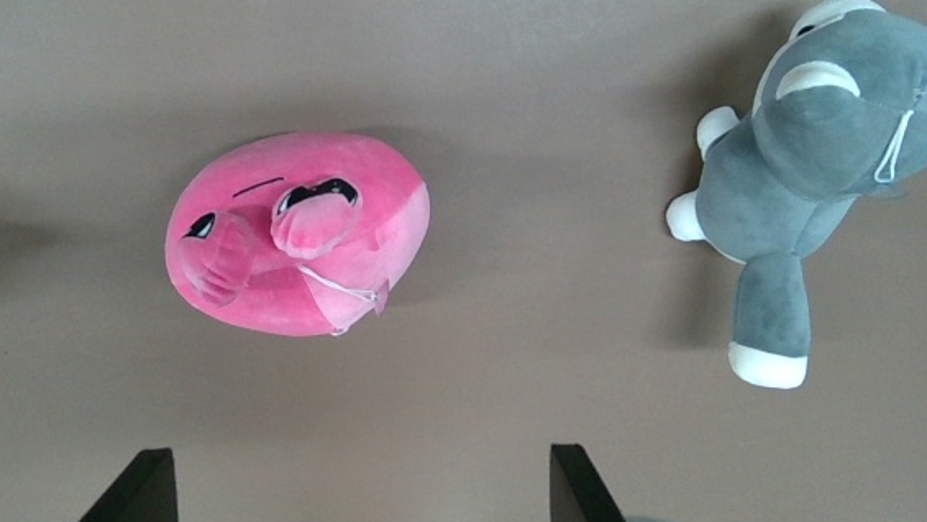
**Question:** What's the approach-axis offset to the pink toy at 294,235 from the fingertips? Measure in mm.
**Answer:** The pink toy at 294,235: 181 millimeters.

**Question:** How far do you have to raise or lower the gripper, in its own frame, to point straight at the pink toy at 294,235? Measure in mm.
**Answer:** Shift 34 millimeters up to line up.

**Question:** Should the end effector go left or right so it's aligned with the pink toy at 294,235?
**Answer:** Should be left.

